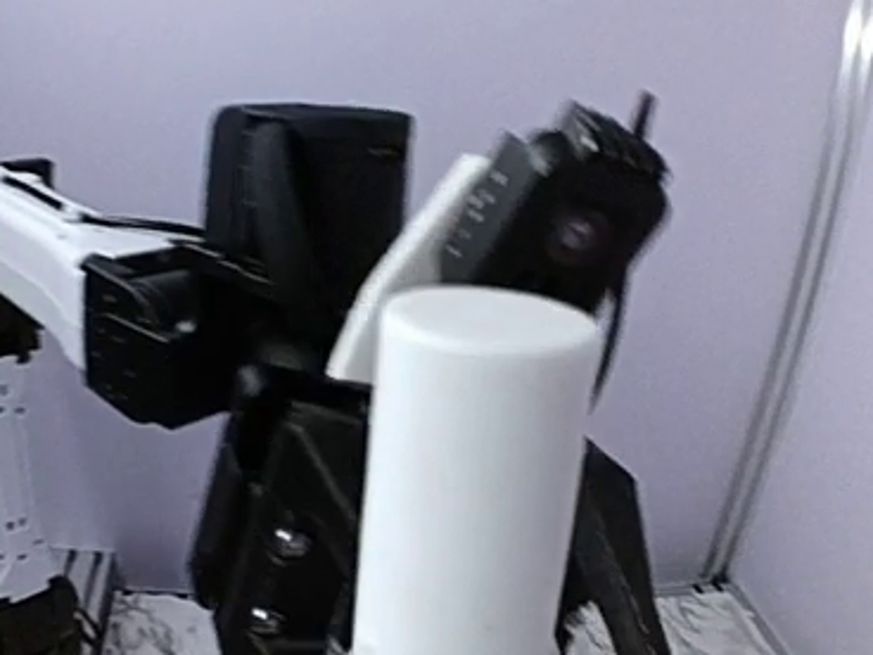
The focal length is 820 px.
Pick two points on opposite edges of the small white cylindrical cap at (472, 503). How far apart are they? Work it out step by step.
Physical span ≈ 1.6 cm
Edges: (363, 493), (573, 514)
Span in the image = sqrt((573 - 363)^2 + (514 - 493)^2) = 211 px
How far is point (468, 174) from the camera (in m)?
0.179
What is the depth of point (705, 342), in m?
0.871
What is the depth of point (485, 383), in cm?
5.5
